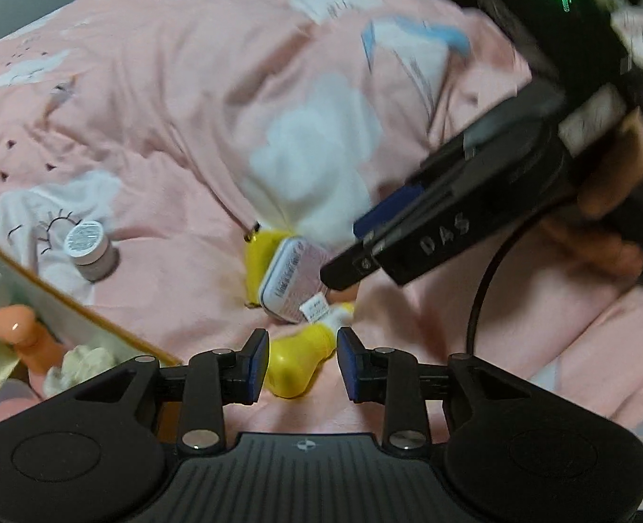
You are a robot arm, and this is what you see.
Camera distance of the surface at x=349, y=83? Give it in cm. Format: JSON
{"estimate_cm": 24.2}
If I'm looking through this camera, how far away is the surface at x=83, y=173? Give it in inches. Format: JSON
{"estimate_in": 11.5}
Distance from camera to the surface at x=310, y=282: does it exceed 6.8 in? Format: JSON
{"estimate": true}
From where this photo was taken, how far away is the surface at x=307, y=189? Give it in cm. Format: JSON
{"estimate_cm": 26.5}
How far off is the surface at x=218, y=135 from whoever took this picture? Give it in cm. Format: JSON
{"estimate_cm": 26.5}
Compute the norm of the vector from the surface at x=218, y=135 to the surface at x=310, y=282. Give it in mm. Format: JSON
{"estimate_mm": 141}
